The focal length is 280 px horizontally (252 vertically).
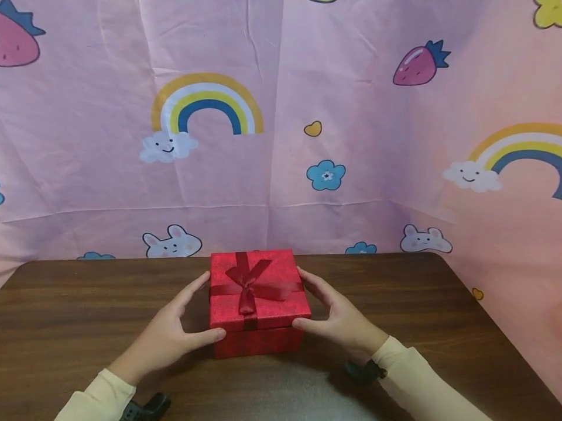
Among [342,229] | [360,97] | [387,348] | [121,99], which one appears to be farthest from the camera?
[342,229]

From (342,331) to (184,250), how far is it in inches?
16.42

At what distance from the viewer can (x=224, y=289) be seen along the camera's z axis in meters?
0.44

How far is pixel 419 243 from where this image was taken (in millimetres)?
750

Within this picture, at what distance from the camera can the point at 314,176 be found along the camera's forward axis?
589 millimetres

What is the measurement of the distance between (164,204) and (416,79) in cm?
55.7

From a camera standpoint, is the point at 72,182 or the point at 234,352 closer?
the point at 234,352

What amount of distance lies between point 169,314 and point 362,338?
27.6cm

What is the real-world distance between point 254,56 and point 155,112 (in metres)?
0.19

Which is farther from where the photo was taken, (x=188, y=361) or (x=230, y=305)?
(x=188, y=361)

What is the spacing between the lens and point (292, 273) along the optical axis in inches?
19.05

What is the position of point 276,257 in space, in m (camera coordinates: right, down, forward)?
(-0.009, 0.096, 0.514)

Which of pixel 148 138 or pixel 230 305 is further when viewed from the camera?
pixel 148 138

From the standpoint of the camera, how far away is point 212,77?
445 millimetres

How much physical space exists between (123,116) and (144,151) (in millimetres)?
71

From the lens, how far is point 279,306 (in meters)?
0.43

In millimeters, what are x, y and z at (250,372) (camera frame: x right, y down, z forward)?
(-51, 301, 472)

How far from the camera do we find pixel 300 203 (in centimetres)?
61.5

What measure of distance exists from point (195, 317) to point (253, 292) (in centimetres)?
15.1

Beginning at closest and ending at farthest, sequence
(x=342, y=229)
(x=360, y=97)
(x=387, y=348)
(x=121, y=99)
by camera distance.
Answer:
1. (x=387, y=348)
2. (x=121, y=99)
3. (x=360, y=97)
4. (x=342, y=229)

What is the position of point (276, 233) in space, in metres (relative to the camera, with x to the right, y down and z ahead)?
(-0.012, 0.060, 0.655)

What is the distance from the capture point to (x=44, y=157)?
1.606ft

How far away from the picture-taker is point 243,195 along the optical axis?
0.58 metres
